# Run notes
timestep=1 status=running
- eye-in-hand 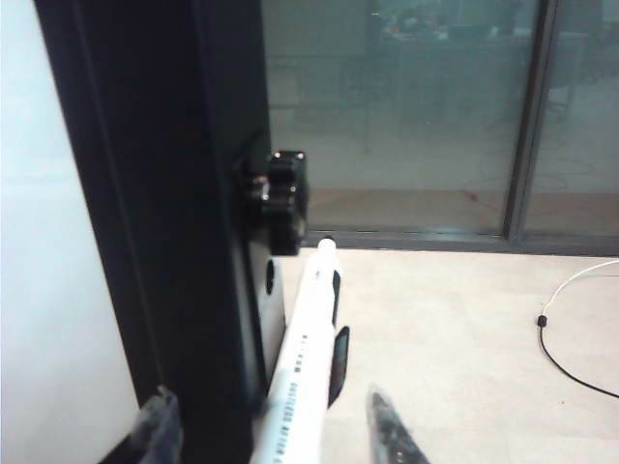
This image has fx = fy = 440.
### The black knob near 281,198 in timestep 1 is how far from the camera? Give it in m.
Around 0.08 metres.

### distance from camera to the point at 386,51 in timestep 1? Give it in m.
Estimated at 1.49 metres.

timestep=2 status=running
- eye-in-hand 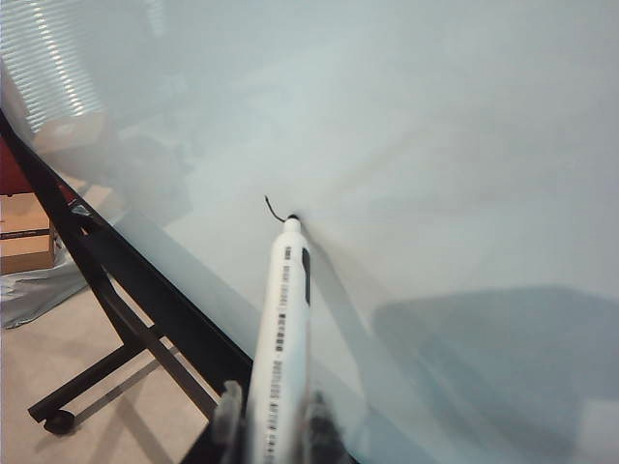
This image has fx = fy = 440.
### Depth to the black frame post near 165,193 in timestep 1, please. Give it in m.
Somewhere near 0.08 metres.

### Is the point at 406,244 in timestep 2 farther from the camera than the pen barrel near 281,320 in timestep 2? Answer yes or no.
yes

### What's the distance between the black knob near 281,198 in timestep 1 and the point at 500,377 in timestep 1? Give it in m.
Around 1.29 metres.

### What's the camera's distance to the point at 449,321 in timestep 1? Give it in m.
1.41 metres or so.

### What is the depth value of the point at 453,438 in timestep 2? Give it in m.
I'd say 0.20 metres.

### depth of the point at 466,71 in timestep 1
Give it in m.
The point at 466,71 in timestep 1 sits about 1.50 metres away.

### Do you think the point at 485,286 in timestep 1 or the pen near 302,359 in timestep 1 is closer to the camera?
I'd say the pen near 302,359 in timestep 1.

